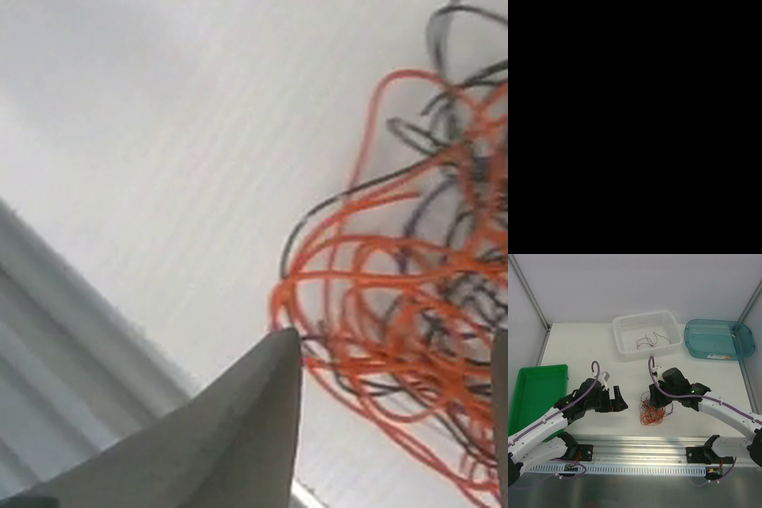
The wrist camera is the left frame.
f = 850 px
The point at (x=151, y=214) is how far from the camera? Roughly is fine. Spell it out.
Twelve inches.

Estimate the camera's range to the point at (x=334, y=317). Roughly is fine. Spell it out.
Eleven inches.

When you look at this picture and think about how far things are from the camera, which would you say is nearer, the point at (x=425, y=29) or the point at (x=40, y=175)?
The point at (x=425, y=29).

Camera-to-point at (x=332, y=369) range? Roughly is fine. Spell it out.
Eleven inches.

What distance separates the point at (x=330, y=53) from the camera? Roughly is fine. Spell it out.
Ten inches.

